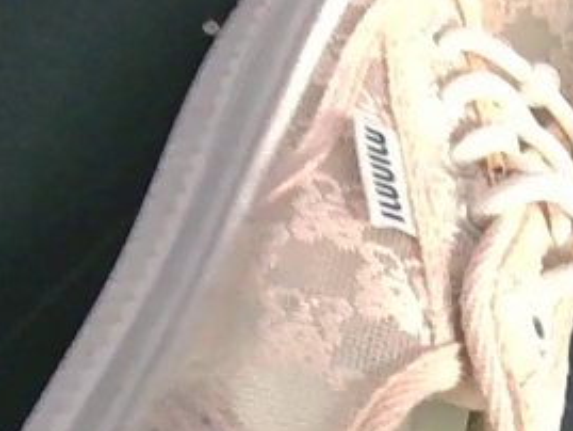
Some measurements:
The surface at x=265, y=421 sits 122 millimeters from the camera.
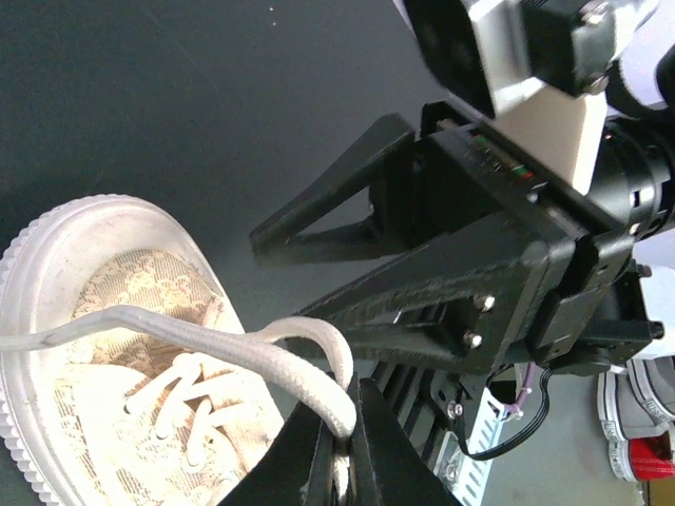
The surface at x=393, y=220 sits 183 millimeters from the camera.
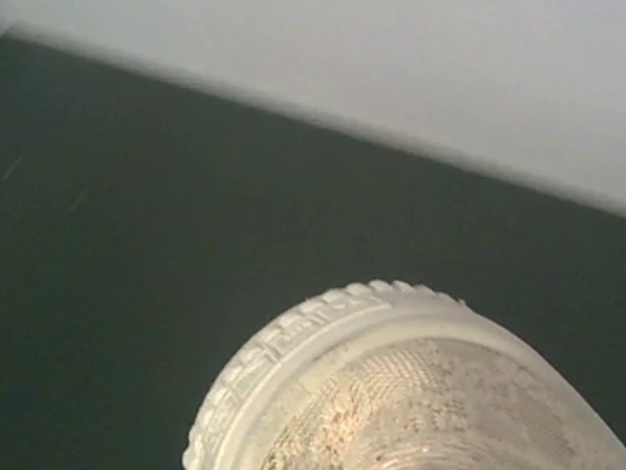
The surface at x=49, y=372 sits 461 millimeters from the camera.
